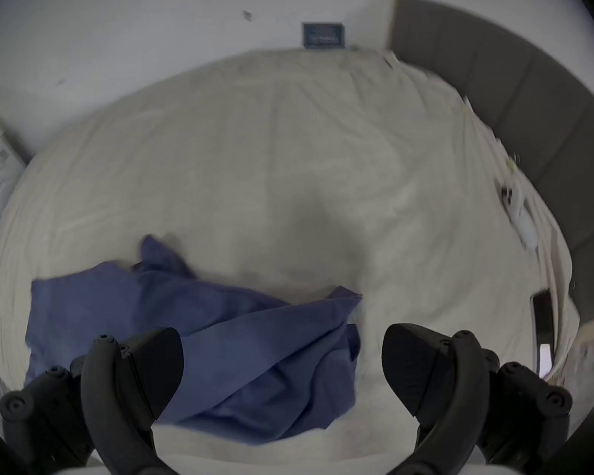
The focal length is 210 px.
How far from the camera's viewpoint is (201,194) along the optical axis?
270mm

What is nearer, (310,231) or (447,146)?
(310,231)

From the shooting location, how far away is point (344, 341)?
7.76 inches

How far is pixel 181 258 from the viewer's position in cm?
23.4

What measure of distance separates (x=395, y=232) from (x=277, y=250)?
0.142 meters

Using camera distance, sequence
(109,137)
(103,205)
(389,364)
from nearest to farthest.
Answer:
(389,364) → (103,205) → (109,137)

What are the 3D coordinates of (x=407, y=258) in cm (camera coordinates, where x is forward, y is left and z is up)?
(22.7, -12.8, -2.5)

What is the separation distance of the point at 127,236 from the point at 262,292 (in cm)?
22.4

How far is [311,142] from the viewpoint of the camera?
0.978ft

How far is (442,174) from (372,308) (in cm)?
22.4

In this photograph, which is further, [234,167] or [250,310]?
[234,167]

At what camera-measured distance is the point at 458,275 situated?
0.701 feet

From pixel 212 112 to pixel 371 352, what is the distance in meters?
0.466

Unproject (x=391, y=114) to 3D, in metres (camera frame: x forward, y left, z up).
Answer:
(0.319, -0.174, 0.219)

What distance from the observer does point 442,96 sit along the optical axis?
13.63 inches

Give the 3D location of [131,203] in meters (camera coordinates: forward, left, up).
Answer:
(0.270, 0.266, 0.052)

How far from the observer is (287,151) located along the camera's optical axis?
0.293m

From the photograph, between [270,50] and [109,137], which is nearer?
[109,137]

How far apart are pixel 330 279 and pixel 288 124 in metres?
0.254

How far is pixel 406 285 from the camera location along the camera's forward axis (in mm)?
216

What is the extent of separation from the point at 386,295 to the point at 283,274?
0.374ft

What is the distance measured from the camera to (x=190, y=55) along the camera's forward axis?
0.578 meters

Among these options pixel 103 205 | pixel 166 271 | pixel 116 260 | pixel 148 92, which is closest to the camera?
pixel 166 271
